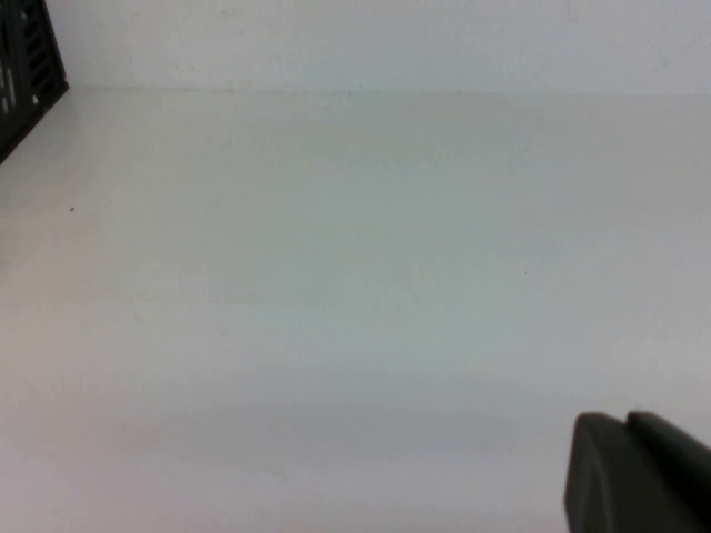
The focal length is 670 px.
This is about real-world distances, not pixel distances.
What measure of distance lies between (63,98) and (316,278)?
32.9cm

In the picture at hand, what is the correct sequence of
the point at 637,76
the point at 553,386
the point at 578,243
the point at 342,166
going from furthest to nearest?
the point at 637,76
the point at 342,166
the point at 578,243
the point at 553,386

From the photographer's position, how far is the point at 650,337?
14.22 inches

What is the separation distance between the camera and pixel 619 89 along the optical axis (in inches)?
23.06

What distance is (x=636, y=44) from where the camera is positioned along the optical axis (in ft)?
1.837

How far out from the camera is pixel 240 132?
1.757 feet

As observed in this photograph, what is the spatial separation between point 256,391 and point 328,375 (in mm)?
36

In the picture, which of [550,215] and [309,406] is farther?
[550,215]

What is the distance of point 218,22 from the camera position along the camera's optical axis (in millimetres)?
559

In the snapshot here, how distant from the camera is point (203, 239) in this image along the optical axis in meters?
0.426

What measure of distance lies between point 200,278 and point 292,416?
11.9 cm

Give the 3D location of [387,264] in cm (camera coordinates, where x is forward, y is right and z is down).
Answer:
(40.6, 2.1, -1.0)

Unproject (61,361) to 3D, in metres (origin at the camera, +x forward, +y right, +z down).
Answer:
(0.345, -0.148, 0.041)

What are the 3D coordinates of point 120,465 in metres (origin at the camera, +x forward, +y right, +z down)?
(0.297, -0.102, 0.081)

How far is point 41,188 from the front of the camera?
472 mm

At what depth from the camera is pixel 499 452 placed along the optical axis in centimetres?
30.4

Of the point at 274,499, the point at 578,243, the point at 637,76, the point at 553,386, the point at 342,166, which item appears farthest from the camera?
the point at 637,76

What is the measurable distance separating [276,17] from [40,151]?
0.213 metres

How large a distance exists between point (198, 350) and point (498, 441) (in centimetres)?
15.7

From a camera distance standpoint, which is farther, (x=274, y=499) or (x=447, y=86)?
(x=447, y=86)

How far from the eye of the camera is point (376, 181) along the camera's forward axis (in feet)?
1.577

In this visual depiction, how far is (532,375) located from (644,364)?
0.059 meters
